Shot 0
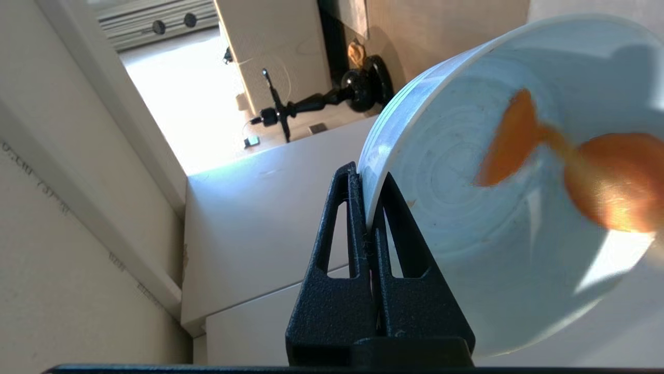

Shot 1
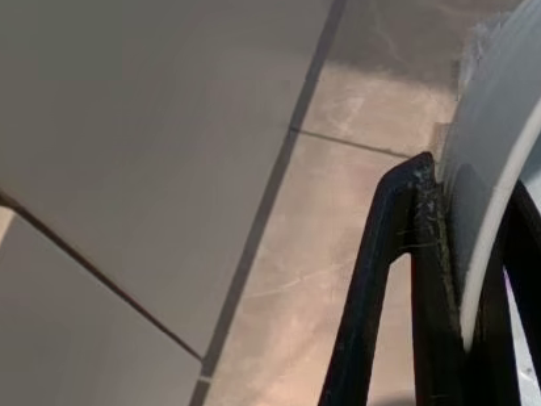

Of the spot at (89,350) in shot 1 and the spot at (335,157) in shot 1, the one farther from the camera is the spot at (335,157) in shot 1.
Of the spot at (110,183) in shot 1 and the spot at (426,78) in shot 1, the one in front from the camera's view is the spot at (110,183) in shot 1.
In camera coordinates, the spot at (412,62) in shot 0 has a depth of 1.3m.
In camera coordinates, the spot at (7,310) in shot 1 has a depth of 0.4m.
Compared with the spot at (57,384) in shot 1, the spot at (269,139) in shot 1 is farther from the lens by 0.2m.
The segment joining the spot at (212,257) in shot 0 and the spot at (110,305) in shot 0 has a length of 0.2m.
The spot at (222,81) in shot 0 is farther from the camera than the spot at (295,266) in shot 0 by 1.8m.
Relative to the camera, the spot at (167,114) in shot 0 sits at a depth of 2.1m.
